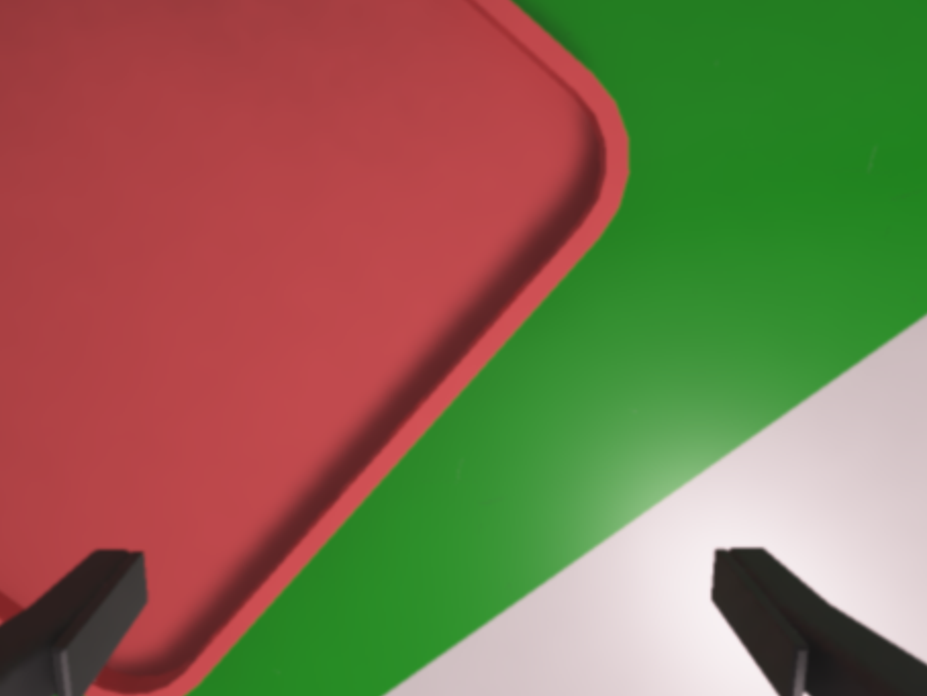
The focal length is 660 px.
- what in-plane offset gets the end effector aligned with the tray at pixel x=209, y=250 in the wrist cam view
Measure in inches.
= left: 3.0 and up: 1.8
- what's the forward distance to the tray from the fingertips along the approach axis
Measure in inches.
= 4.9
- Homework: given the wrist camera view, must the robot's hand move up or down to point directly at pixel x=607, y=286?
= up
